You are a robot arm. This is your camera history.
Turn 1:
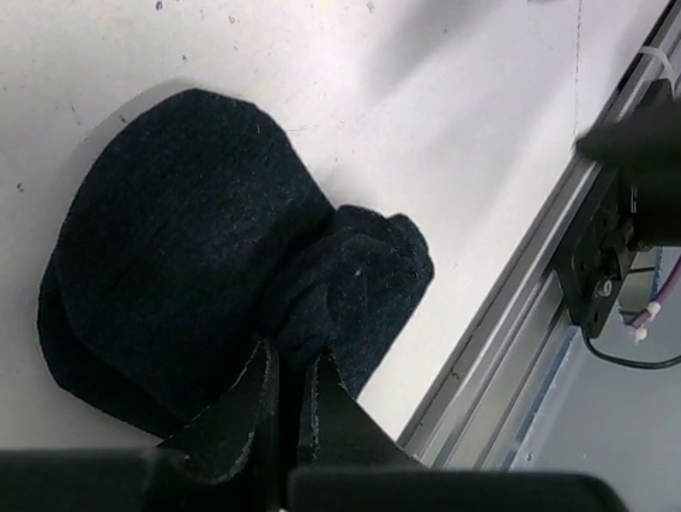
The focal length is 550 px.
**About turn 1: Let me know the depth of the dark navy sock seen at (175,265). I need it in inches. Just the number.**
5.3

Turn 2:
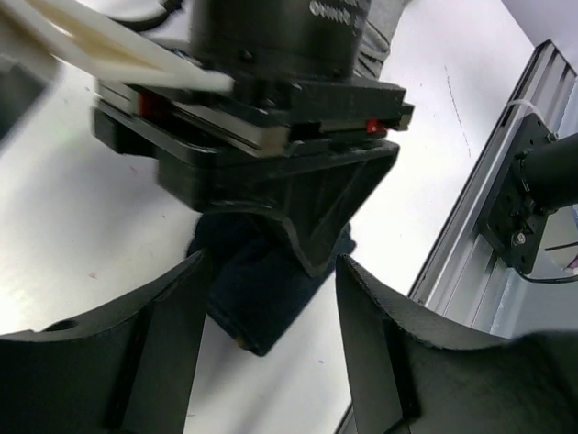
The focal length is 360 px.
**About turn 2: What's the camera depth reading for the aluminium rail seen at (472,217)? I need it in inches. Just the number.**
12.5

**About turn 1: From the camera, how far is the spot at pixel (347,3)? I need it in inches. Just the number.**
7.4

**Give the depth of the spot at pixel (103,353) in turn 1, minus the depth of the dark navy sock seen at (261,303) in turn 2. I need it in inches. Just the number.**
-2.3

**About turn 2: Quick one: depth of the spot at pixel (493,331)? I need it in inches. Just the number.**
11.2

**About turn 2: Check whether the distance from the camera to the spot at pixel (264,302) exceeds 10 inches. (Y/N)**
N

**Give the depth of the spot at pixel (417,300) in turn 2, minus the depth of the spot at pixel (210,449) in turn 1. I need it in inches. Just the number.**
7.4

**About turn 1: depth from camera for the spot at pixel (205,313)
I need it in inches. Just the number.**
5.4

